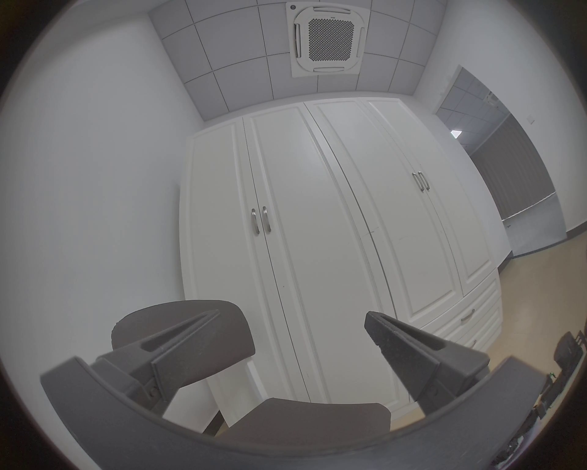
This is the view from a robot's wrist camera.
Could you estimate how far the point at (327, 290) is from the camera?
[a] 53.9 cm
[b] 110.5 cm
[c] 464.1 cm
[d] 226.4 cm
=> a
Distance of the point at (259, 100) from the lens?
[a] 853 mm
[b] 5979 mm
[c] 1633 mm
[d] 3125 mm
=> c
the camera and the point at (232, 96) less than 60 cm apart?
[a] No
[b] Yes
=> a
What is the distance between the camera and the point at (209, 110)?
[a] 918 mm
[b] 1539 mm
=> b
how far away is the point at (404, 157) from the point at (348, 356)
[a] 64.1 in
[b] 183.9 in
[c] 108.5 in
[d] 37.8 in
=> d
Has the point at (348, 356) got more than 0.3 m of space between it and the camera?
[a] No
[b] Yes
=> b
